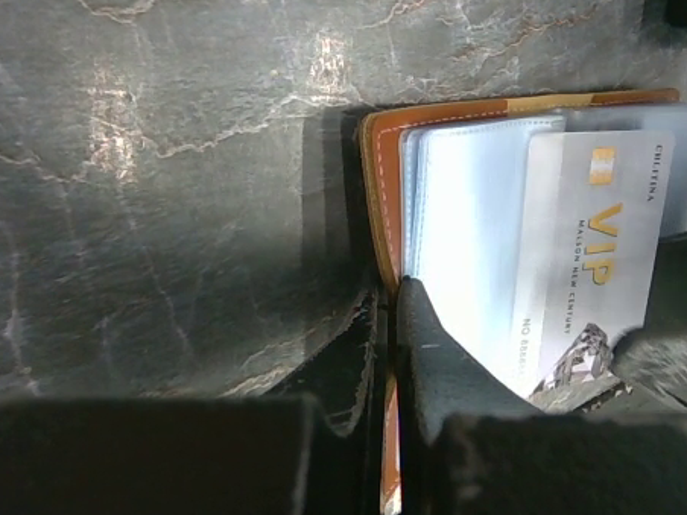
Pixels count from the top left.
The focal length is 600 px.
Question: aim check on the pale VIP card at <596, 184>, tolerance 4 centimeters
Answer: No.

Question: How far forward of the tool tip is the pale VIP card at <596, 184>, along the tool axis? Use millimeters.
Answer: 42 millimeters.

